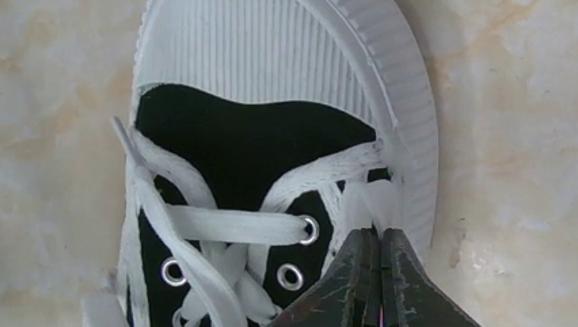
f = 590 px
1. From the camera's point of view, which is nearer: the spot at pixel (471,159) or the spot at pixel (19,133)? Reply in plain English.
The spot at pixel (471,159), I think.
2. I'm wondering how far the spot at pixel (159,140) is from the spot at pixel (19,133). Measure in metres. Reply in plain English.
Around 0.100 m, point to point.
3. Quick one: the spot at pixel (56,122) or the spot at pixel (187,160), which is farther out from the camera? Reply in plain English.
The spot at pixel (56,122) is further away.
